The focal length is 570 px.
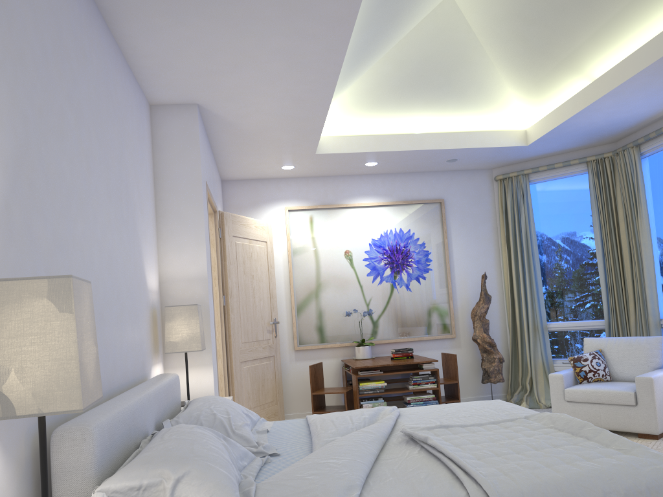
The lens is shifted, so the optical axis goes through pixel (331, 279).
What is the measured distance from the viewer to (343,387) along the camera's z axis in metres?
5.51

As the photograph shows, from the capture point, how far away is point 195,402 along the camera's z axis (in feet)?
9.01

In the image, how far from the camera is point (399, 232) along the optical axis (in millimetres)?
5997

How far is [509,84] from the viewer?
5.02 m

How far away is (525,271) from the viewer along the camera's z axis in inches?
232

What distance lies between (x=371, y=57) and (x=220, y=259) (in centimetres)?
205

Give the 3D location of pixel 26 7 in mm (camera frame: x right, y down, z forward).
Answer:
(-912, -813, 1713)

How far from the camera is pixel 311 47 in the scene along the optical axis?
3.08 meters

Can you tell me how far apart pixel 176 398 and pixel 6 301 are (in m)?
1.91

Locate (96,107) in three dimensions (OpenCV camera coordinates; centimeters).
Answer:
(-99, -73, 241)

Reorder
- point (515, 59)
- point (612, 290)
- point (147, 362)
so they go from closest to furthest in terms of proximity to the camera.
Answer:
point (147, 362) < point (515, 59) < point (612, 290)

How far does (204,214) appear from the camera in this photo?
3771mm

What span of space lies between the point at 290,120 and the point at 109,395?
2.54 m

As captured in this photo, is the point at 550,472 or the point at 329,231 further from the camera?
the point at 329,231

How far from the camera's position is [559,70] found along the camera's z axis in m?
4.52

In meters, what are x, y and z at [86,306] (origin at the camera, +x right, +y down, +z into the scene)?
(-0.54, 0.06, 1.25)

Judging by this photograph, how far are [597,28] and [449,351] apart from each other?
3.27 meters

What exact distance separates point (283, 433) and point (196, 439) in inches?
42.4

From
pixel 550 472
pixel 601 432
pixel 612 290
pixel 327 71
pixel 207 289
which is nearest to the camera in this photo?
pixel 550 472

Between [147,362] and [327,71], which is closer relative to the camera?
[147,362]

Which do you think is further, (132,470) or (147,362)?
(147,362)

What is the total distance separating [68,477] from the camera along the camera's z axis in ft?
5.04

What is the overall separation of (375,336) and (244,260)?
162 centimetres
